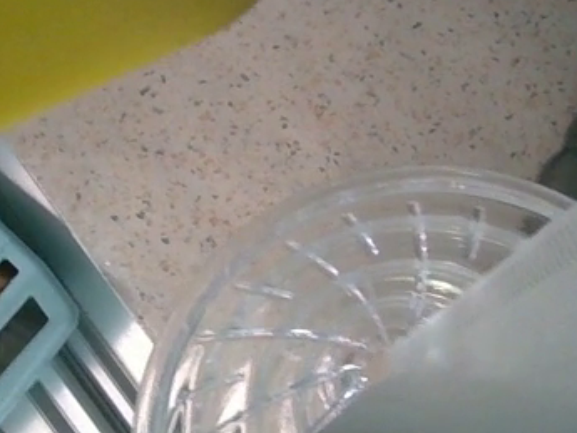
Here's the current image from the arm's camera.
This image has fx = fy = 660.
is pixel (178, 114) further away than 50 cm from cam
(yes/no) No.
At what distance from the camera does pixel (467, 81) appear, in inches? The depth is 11.8 in.
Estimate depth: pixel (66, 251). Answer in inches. Roughly 12.2 in from the viewpoint.
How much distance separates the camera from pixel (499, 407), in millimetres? About 103 mm from the camera.
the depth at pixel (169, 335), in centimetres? Somewhere near 11.7 cm.
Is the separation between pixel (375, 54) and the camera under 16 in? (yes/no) Yes.
